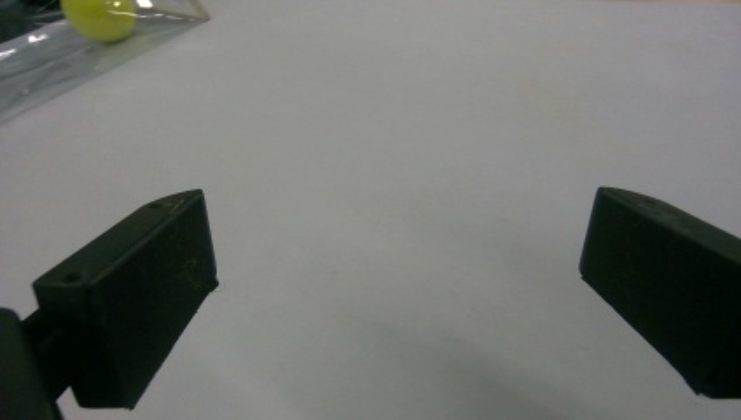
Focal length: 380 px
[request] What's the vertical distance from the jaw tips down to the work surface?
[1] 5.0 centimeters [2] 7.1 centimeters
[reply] [1] 5.0 centimeters
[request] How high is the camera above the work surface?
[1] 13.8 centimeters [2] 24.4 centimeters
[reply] [1] 13.8 centimeters
